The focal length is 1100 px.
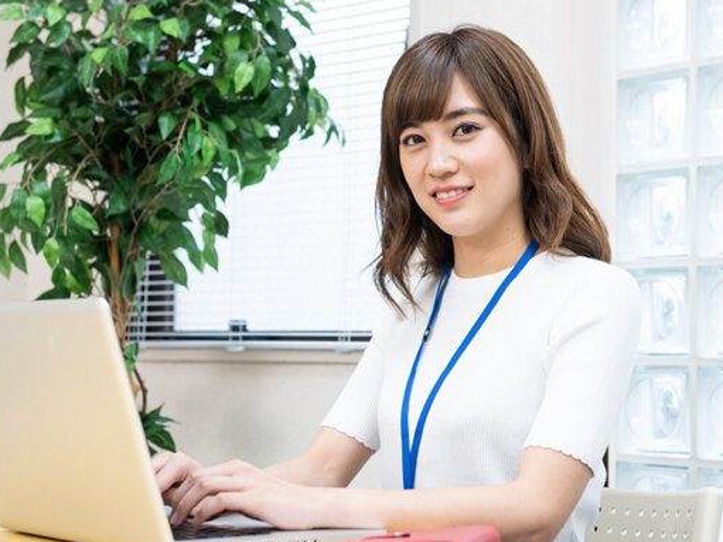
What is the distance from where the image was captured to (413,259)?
81.1 inches

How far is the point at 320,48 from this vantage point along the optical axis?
3427mm

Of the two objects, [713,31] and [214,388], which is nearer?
[713,31]

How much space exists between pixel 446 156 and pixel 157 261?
2.31 m

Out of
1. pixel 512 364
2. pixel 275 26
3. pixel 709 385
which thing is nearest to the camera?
pixel 512 364

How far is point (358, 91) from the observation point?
331cm

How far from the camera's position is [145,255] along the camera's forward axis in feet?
10.3

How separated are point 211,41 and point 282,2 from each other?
0.71 feet

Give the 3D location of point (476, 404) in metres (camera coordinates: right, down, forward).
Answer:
(0.17, 0.20, 1.62)

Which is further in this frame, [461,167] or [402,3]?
[402,3]

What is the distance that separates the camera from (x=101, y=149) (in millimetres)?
3095

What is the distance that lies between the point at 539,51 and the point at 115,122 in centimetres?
117

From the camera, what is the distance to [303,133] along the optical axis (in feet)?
10.0

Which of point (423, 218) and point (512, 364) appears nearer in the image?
point (512, 364)

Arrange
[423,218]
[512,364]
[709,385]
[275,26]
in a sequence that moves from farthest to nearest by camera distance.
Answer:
[275,26] → [709,385] → [423,218] → [512,364]

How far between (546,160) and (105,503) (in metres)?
0.91

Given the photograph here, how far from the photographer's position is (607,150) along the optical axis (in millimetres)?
2602

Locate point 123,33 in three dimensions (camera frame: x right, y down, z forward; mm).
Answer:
(-611, -611, 2821)

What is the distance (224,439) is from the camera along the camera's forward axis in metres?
3.46

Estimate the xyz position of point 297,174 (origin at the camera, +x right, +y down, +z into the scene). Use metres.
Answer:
(-0.20, -0.30, 3.45)

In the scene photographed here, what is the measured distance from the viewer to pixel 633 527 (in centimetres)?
177

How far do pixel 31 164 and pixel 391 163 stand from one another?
1.63 metres

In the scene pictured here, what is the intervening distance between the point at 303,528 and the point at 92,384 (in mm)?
328
